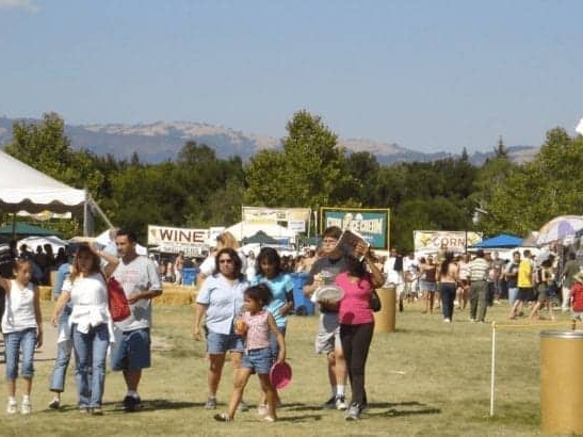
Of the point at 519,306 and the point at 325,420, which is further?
the point at 519,306

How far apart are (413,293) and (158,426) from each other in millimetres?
37514

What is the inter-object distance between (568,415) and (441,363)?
27.6ft

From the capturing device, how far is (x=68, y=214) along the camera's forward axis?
104 ft

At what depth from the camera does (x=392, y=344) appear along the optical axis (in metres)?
24.7

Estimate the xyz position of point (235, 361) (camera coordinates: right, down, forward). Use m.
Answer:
(-0.55, 1.39, 14.06)

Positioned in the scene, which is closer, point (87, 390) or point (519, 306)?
point (87, 390)

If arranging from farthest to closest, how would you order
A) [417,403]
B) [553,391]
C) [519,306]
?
1. [519,306]
2. [417,403]
3. [553,391]

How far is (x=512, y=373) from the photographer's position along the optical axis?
19413mm

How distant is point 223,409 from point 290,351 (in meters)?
8.18

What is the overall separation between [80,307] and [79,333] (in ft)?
0.79

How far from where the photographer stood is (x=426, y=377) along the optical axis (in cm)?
1860

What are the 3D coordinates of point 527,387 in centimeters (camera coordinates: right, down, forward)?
(285, 204, 1748)

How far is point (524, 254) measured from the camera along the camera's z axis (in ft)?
124

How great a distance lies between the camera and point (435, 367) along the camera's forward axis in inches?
796

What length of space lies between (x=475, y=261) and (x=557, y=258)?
1449cm

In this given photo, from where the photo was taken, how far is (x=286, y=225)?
66198 mm

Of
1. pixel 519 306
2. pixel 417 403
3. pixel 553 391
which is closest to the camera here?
pixel 553 391

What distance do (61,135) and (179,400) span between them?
57.5m

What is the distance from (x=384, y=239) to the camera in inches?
2355

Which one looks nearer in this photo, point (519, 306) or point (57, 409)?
point (57, 409)

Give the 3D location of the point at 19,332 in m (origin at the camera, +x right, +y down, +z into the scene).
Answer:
(-2.63, 1.10, 14.07)

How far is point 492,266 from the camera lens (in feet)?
166
